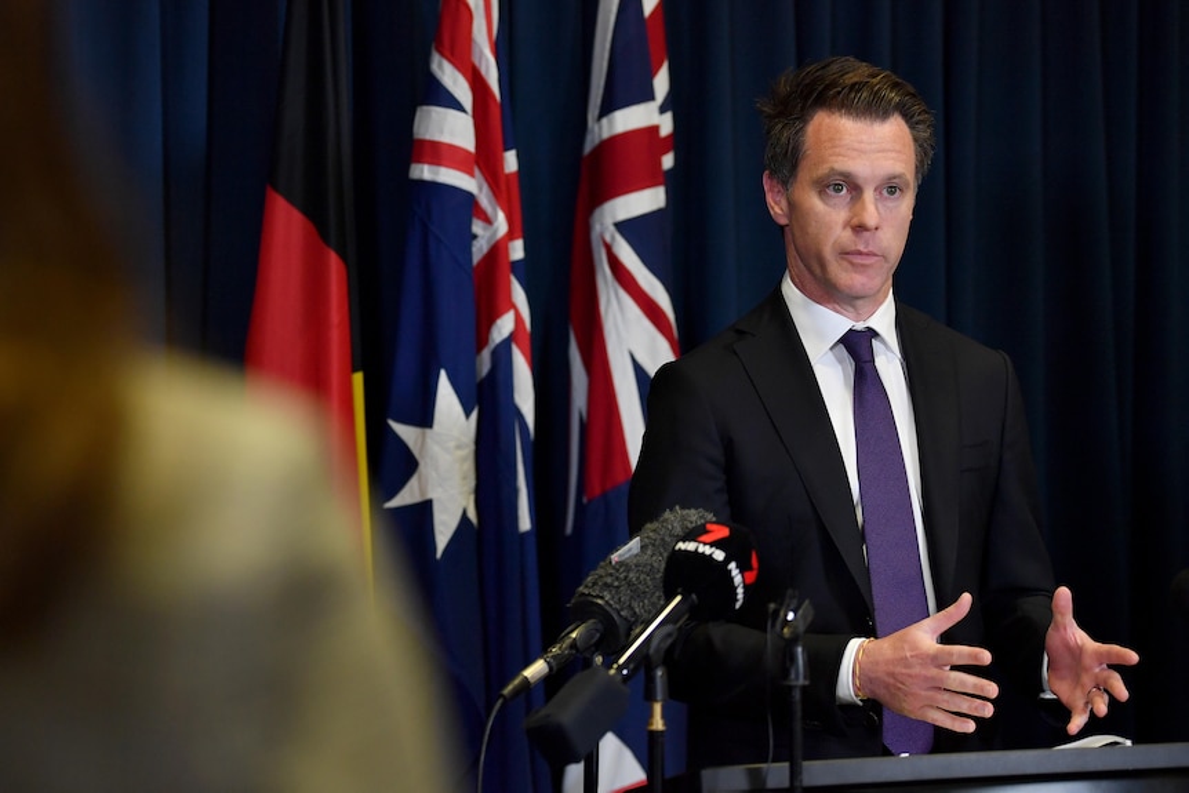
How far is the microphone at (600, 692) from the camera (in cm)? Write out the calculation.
Edge pixels: (528, 737), (740, 528)
True span across the view ≈ 26.3 cm
Span in the image = √((740 - 528)² + (737 - 528)²) = 298 px
Focal length ≈ 3420 px
Depth = focal length × true span / span in the image = 3420 × 26.3 / 298 = 301.8 cm
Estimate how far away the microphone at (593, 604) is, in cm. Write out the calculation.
Edge pixels: (507, 701), (700, 510)
True span across the view ≈ 24.3 cm
Span in the image = √((700 - 507)² + (701 - 510)²) = 272 px
Depth = focal length × true span / span in the image = 3420 × 24.3 / 272 = 305.5 cm
